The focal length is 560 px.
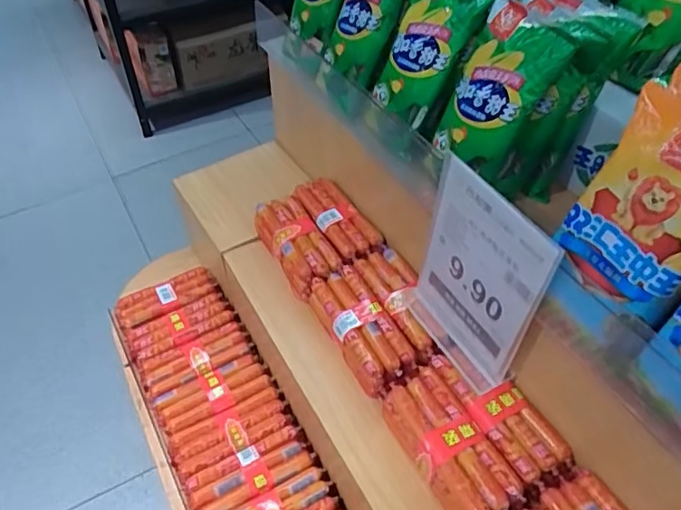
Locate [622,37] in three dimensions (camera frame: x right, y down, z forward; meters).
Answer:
(0.249, -0.194, 0.520)

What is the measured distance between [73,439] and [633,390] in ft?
5.509

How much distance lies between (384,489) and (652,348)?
1.079 feet

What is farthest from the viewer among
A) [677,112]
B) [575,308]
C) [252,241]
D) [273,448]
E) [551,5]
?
[252,241]

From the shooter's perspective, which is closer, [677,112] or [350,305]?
[677,112]

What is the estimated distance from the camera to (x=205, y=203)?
938 millimetres

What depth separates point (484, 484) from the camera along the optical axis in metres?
0.570

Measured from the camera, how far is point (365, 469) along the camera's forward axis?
65.8cm

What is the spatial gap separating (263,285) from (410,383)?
0.295 metres

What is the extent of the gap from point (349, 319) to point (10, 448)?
1525 millimetres

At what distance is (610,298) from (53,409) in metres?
1.846

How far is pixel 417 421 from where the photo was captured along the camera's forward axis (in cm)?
62.2

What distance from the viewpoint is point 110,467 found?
62.18 inches

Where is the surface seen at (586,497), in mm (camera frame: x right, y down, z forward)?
(235, 234, 568)

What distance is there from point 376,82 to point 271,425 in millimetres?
488

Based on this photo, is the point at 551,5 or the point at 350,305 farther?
the point at 350,305

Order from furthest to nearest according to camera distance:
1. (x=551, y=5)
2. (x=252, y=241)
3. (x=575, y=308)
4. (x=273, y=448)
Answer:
1. (x=252, y=241)
2. (x=273, y=448)
3. (x=551, y=5)
4. (x=575, y=308)

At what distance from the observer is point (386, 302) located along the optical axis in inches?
28.43

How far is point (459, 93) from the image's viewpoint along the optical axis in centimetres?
59.8

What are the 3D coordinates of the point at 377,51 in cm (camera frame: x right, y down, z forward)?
(4.5, -25.6, 70.9)

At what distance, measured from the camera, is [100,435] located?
5.576 ft

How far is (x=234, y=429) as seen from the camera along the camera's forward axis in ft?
2.588

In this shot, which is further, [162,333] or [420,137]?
[162,333]
